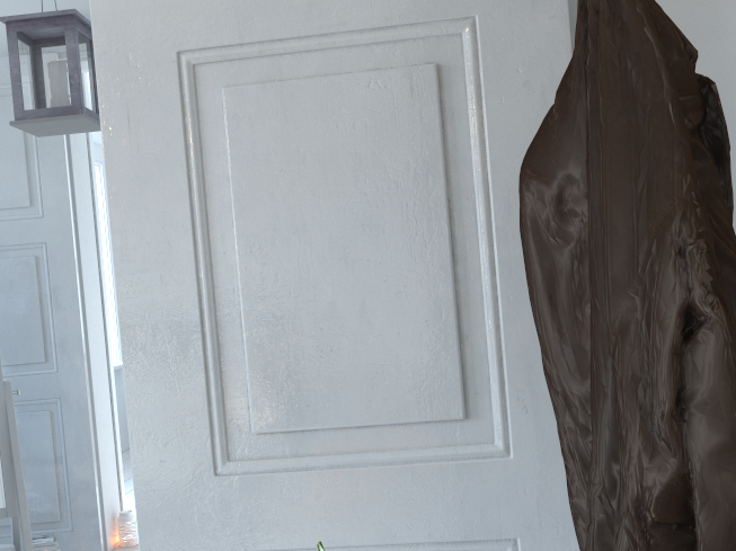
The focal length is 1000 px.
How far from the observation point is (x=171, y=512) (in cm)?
142

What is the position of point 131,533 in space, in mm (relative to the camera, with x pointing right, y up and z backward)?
(-1136, -1239, -4709)

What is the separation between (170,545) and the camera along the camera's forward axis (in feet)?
4.65

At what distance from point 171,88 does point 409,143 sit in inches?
13.7

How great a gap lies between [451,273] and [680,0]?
1.65ft

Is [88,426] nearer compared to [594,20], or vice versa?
[594,20]

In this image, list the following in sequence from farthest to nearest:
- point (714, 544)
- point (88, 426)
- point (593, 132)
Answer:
1. point (88, 426)
2. point (593, 132)
3. point (714, 544)

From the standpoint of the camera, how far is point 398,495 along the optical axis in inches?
54.6

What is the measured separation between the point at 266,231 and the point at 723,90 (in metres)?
0.67

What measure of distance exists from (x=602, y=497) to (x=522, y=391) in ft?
1.19

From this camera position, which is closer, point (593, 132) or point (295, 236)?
point (593, 132)

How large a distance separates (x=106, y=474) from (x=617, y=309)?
410 cm

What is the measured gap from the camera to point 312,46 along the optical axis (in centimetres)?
141

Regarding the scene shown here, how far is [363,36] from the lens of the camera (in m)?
1.40

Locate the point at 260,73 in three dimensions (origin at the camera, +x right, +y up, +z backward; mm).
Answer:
(-151, 284, -1420)

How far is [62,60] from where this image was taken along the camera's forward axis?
2.94 m

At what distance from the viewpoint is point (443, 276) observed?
138 centimetres

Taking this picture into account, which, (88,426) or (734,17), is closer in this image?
(734,17)

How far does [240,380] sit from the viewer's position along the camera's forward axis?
1.42m

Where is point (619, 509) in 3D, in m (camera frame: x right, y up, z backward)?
(0.25, -0.23, -0.99)

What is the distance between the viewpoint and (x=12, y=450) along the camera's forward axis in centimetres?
391

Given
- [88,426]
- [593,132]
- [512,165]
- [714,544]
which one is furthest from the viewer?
[88,426]

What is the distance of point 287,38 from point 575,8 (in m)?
0.41
